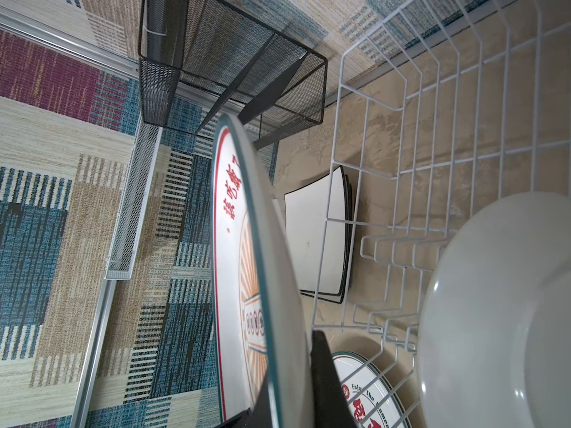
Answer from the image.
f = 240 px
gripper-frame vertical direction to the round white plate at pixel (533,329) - down
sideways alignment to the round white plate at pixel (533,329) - right by 12.7 cm
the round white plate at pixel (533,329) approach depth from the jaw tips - 2.6 cm
